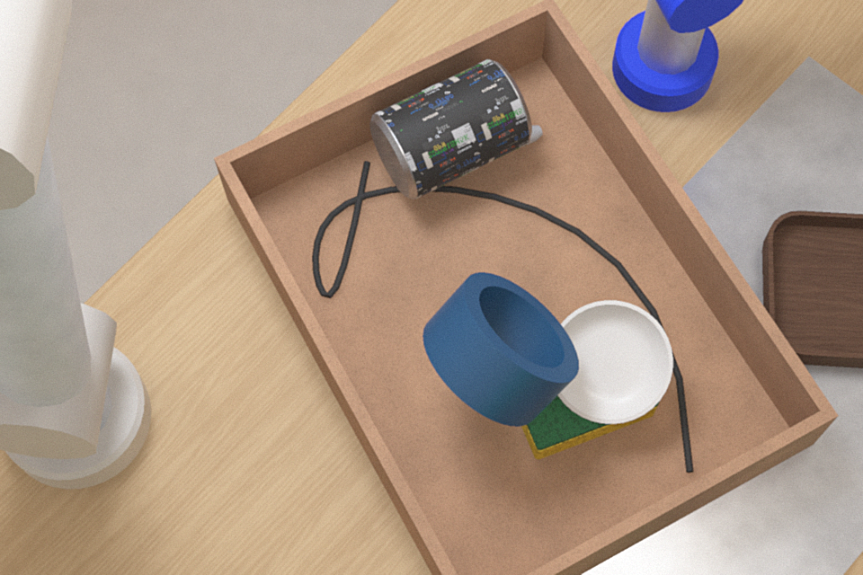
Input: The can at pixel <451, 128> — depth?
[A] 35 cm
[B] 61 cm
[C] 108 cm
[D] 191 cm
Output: [C]
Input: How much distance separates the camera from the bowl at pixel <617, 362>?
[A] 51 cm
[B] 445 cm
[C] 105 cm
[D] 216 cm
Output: [C]
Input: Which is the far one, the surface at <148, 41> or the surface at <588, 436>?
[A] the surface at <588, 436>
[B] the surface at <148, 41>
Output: [B]
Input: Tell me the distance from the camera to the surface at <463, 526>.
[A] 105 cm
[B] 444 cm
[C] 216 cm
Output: [A]
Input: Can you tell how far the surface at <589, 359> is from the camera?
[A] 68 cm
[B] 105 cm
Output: [B]
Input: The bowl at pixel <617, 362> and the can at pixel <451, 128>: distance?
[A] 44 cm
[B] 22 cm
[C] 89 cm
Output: [B]
